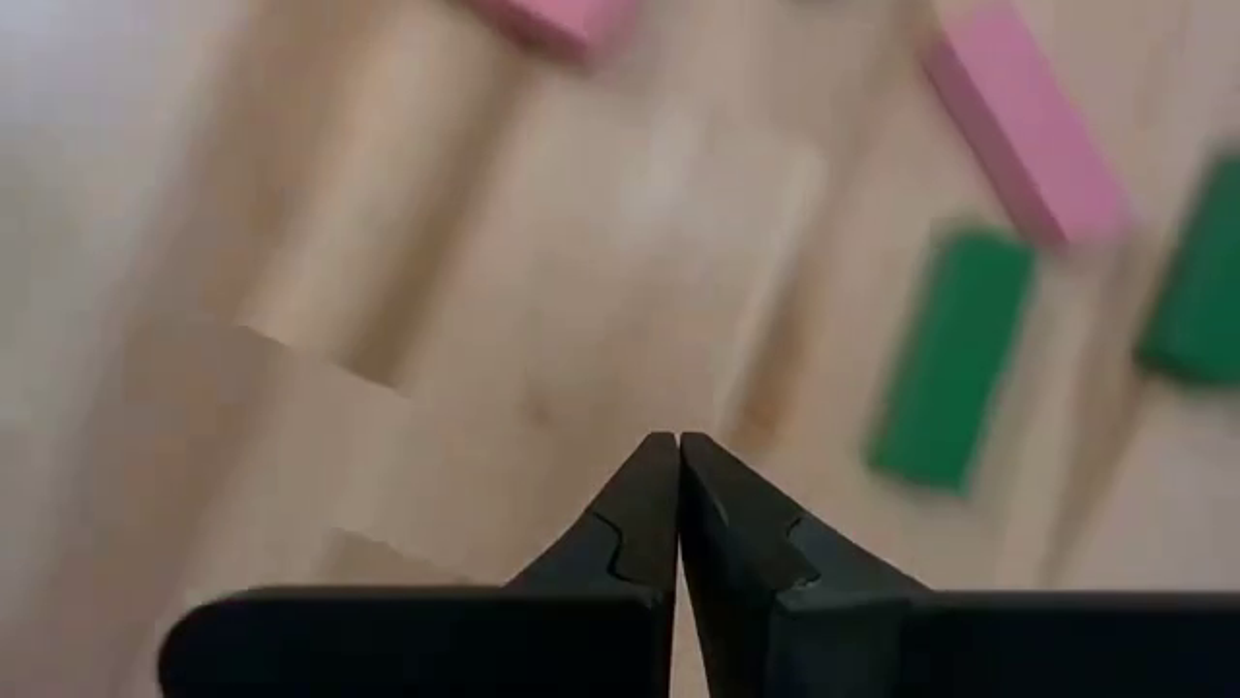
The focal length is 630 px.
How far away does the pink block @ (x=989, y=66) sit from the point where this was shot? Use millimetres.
roughly 176 millimetres
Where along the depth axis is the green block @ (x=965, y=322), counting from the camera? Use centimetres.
roughly 18.1 centimetres
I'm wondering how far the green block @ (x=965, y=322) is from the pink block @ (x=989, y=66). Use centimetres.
roughly 7.3 centimetres
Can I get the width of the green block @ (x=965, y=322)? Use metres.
roughly 0.029 metres
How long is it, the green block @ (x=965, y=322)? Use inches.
roughly 3.0 inches
